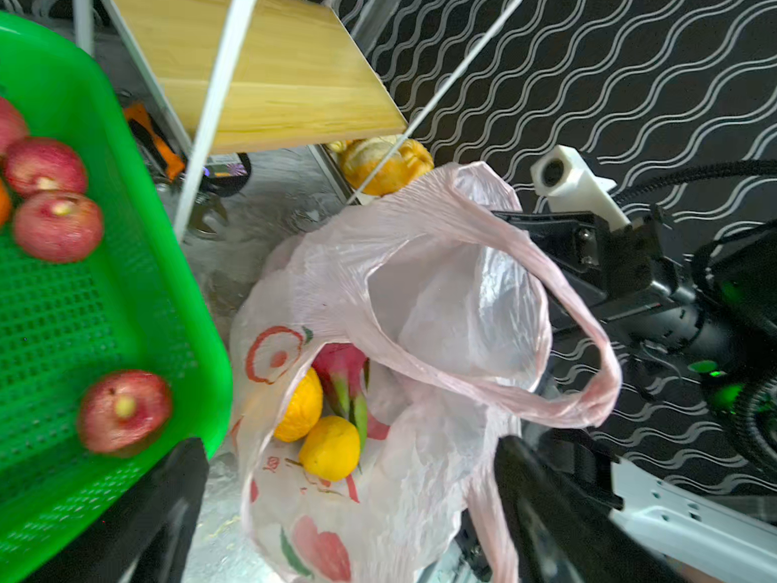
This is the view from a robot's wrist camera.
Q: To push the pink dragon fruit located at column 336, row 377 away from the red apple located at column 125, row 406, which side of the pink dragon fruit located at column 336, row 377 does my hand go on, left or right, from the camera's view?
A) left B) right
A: A
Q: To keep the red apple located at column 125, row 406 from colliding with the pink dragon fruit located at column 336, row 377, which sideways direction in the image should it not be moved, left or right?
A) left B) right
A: B
